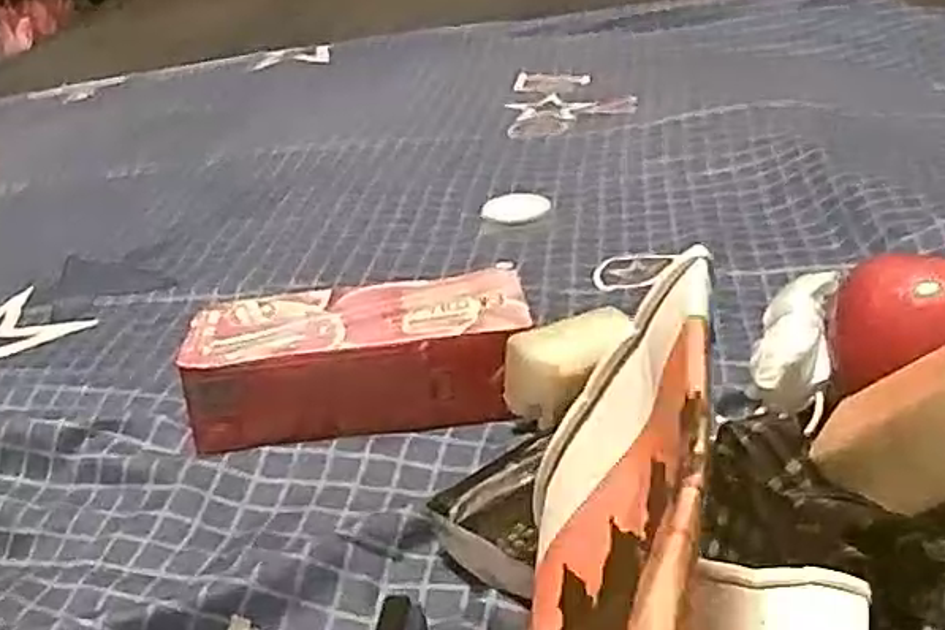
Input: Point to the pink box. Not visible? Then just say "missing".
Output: (350, 358)
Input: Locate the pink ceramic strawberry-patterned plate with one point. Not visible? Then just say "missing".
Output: missing
